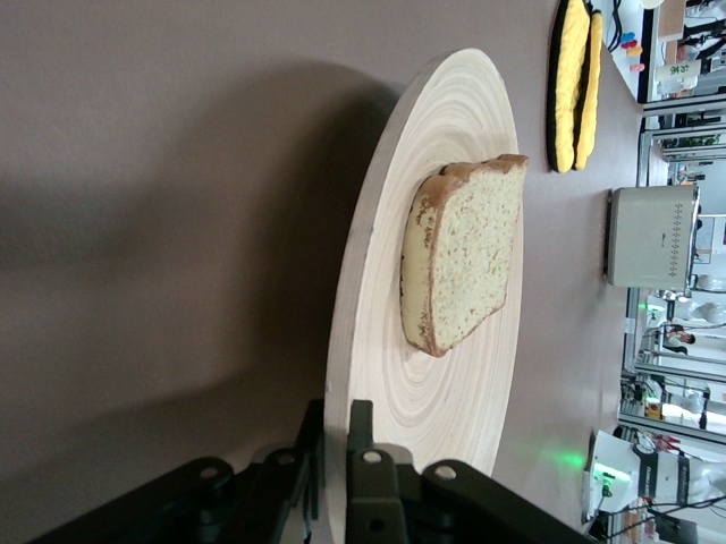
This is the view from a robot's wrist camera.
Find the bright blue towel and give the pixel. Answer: I can't see the bright blue towel here.
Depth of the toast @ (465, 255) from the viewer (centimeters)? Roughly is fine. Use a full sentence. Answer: The camera is separated from the toast @ (465, 255) by 24 cm.
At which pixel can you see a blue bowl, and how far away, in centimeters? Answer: I don't see the blue bowl anywhere in the frame.
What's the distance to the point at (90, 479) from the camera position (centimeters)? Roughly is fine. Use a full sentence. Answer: The point at (90, 479) sits 14 cm from the camera.
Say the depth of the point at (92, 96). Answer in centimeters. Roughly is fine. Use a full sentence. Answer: Relative to the camera, the point at (92, 96) sits at a depth of 14 cm.
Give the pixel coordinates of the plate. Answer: (465, 387)
